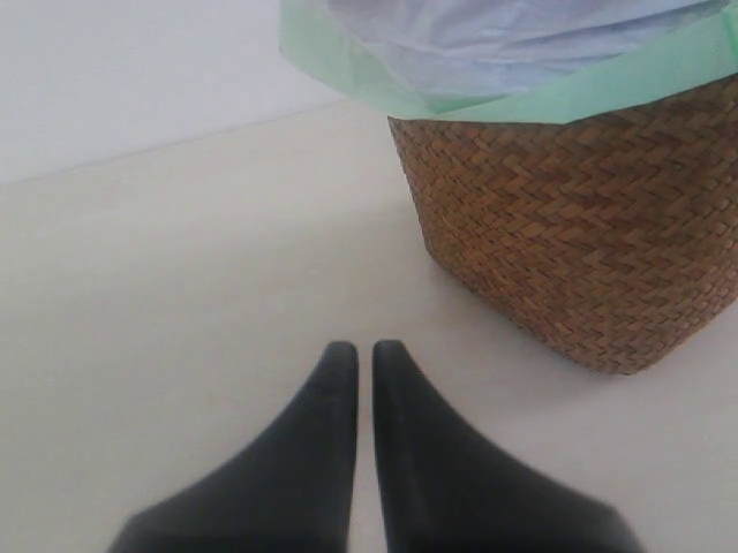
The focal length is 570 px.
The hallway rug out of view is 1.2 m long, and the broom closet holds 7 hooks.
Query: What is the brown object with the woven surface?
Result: A woven basket
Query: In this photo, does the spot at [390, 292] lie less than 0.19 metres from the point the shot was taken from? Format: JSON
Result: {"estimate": false}
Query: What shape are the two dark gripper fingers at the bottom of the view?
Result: They look like dark triangular wedges that narrow toward the top.
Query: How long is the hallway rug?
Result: 1.2 m
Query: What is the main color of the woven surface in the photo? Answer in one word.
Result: Brown
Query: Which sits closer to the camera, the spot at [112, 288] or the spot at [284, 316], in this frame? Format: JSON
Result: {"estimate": "spot at [284, 316]"}
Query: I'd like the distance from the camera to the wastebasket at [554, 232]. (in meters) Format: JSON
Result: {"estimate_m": 0.256}
